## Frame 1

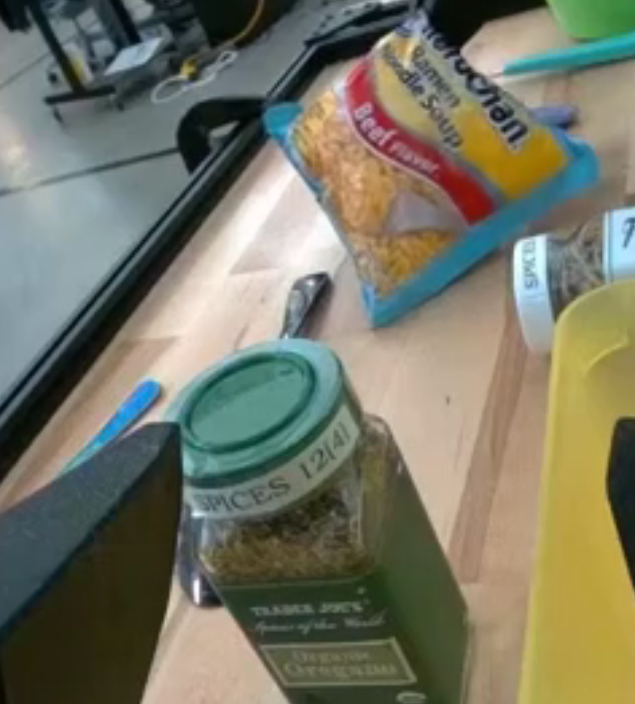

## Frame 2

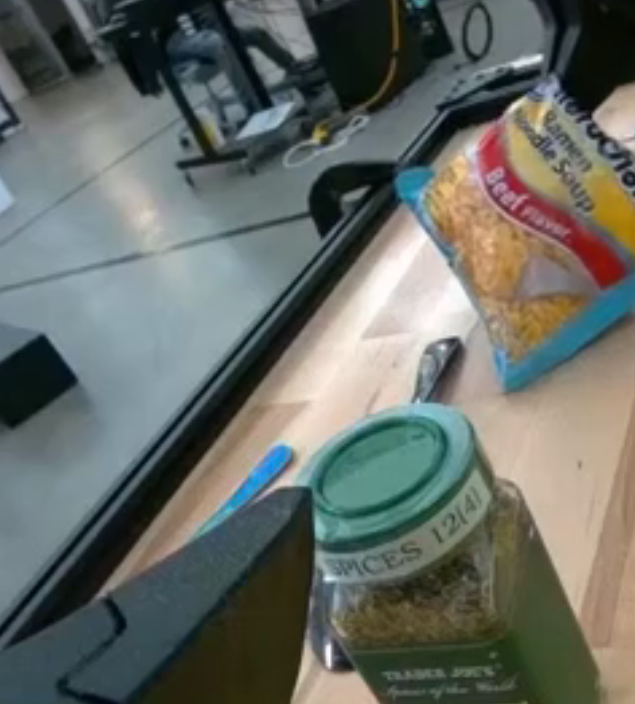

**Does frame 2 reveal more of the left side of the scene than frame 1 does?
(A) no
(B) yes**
(B)

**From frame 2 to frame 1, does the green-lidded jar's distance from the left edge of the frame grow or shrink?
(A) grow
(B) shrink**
(B)

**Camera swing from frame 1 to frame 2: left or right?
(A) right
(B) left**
(B)

